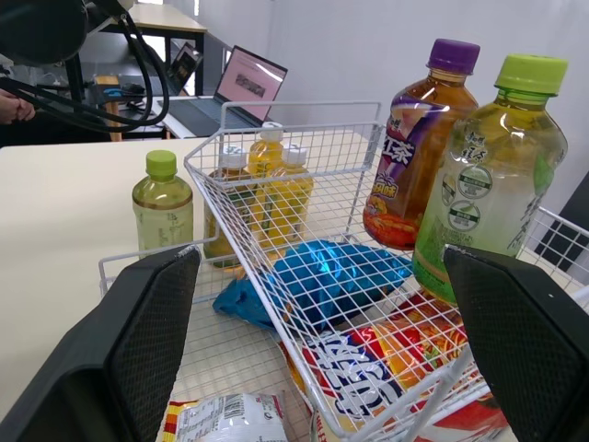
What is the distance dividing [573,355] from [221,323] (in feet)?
1.16

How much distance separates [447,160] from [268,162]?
0.26 m

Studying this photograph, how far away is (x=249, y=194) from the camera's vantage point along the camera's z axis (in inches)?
15.51

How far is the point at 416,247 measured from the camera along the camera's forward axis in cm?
26.0

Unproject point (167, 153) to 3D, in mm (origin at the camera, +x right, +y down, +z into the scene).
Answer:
(-131, -70, 366)

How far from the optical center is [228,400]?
0.27m

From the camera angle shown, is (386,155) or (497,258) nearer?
(497,258)

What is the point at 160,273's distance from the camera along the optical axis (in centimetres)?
7.4

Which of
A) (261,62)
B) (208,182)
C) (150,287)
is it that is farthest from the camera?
(261,62)

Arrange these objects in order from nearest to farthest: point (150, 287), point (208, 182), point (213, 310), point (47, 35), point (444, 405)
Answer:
point (150, 287) → point (444, 405) → point (47, 35) → point (208, 182) → point (213, 310)

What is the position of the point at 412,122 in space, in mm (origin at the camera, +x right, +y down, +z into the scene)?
(77, -66, 238)

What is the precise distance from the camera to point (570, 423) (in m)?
0.06

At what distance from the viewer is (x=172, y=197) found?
368mm

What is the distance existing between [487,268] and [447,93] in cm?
18.8

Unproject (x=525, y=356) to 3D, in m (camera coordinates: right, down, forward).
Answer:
(0.044, 0.026, 0.068)

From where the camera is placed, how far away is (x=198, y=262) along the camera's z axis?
0.10m

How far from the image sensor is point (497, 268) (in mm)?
78

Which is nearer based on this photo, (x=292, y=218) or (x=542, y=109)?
(x=542, y=109)

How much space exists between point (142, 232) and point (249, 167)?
0.494 ft

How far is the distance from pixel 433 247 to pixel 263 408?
6.72 inches

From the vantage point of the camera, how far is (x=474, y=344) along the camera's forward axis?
3.45 inches
